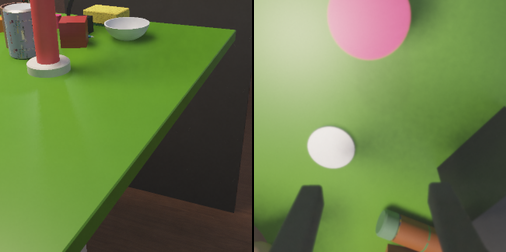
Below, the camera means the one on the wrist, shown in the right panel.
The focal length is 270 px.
Seen from the camera, the block at (501,184) lies at a depth of 0.093 m.
The estimated distance from the coin at (331,146) to the block at (501,184) is 0.075 m.
The distance between the lens and the coin at (331,146) is 0.130 m.
The camera sees the cylinder at (368,24) at a depth of 0.075 m.
Straight-line distance, the marker at (408,233) to the cylinder at (368,24): 0.104 m.
